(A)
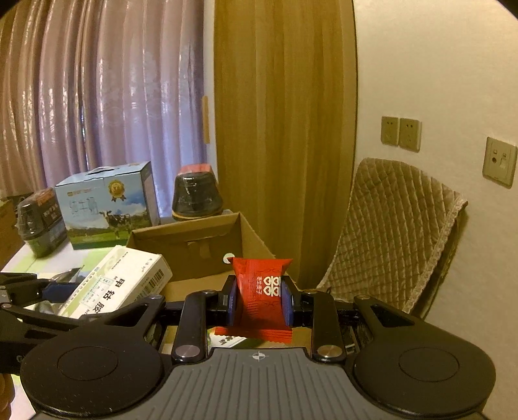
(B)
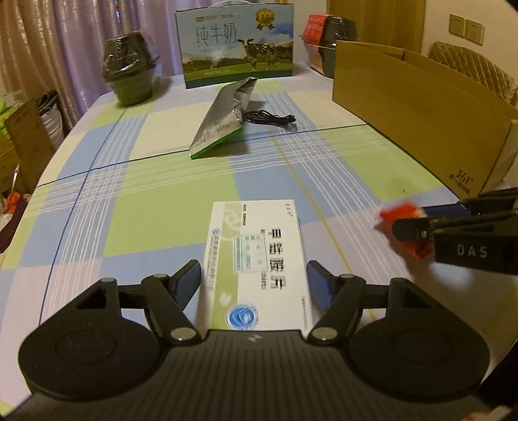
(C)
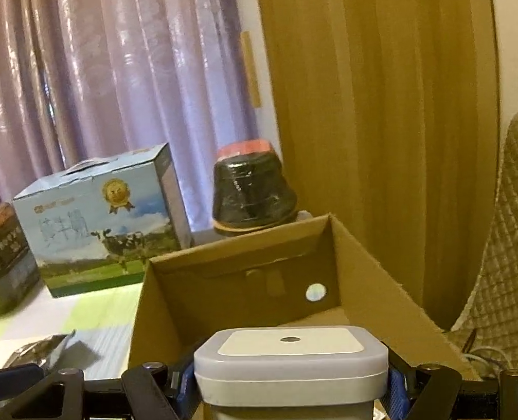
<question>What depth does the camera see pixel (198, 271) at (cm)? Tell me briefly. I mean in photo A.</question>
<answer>47.4 cm, roughly.</answer>
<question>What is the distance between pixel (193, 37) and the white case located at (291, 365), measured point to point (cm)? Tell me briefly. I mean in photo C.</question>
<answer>Close to 147.5 cm.</answer>
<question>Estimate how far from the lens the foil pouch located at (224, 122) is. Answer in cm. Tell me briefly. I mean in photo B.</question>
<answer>Roughly 29.1 cm from the viewpoint.</answer>
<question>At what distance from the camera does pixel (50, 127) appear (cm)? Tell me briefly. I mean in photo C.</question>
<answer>About 140.6 cm from the camera.</answer>
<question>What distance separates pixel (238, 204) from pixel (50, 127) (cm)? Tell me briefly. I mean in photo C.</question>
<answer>125.6 cm</answer>
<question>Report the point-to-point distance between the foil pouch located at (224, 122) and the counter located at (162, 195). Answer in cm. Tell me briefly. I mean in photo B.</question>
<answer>It's about 11.8 cm.</answer>
